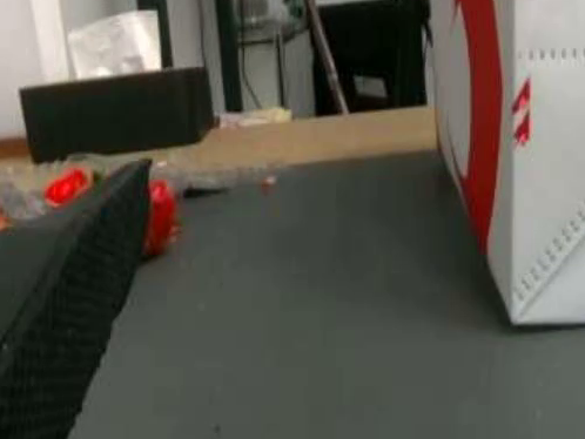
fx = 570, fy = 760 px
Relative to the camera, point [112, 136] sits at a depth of seventy-seven centimetres.
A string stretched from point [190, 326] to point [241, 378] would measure six centimetres.
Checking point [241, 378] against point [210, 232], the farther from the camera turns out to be point [210, 232].
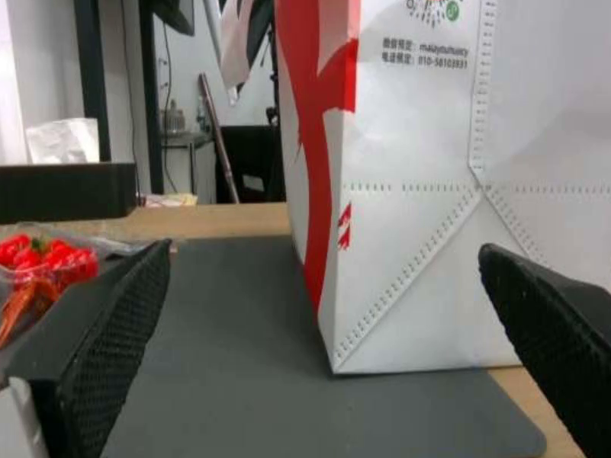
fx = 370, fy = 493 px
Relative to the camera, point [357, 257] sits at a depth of twenty-three centimetres.
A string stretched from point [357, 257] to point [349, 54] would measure nine centimetres.
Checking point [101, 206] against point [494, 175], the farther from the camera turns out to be point [101, 206].
